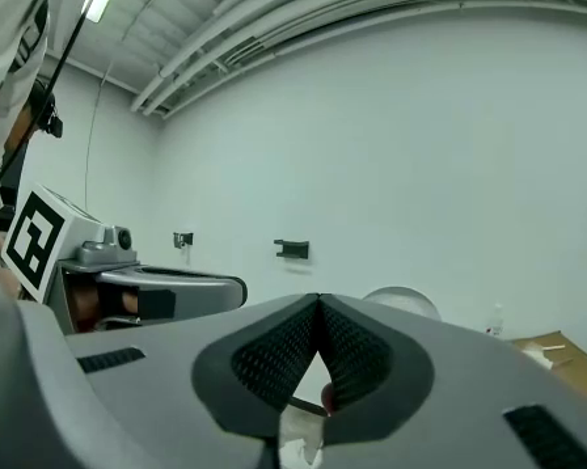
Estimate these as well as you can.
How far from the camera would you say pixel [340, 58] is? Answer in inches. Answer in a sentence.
Pixel [340, 58] sits about 37.2 in away.
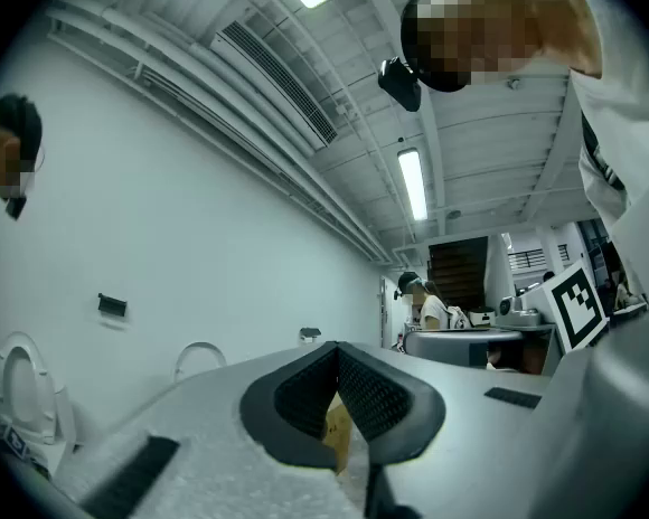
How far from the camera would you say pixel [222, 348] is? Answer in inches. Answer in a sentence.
Pixel [222, 348] sits about 43.1 in away.
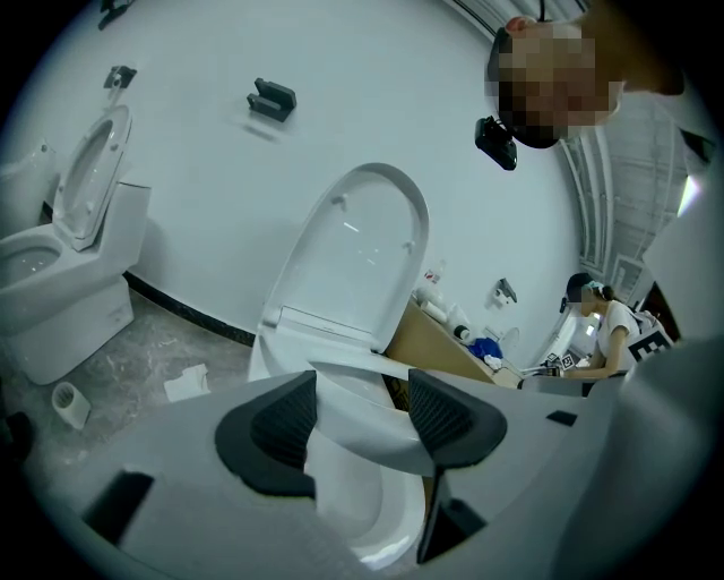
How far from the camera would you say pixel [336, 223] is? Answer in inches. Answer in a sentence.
Pixel [336, 223] sits about 17.1 in away.
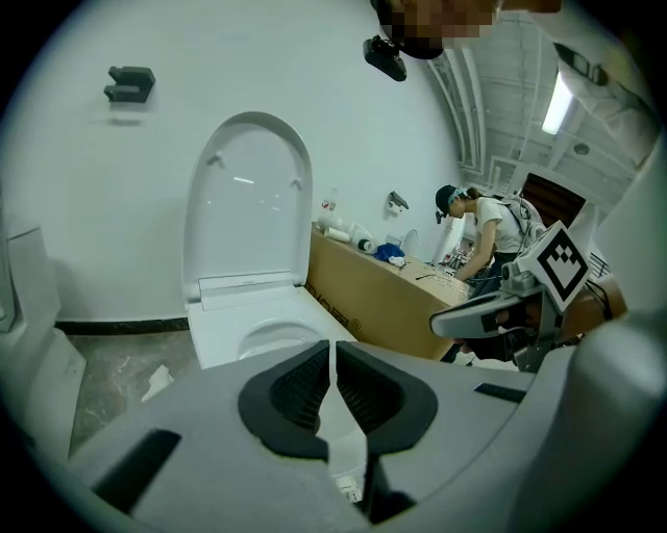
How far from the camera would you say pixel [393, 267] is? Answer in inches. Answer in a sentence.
Pixel [393, 267] sits about 19.4 in away.
